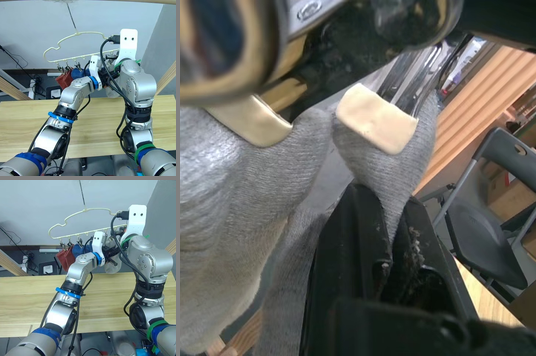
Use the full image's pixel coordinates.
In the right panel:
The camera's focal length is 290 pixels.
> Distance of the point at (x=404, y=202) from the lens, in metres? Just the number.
0.076
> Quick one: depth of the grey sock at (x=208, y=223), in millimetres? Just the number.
66
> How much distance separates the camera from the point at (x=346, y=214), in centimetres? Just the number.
7.0
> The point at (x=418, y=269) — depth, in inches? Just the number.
2.4
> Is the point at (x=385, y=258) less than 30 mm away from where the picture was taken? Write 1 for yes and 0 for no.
0
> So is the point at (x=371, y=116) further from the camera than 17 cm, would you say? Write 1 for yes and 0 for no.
0
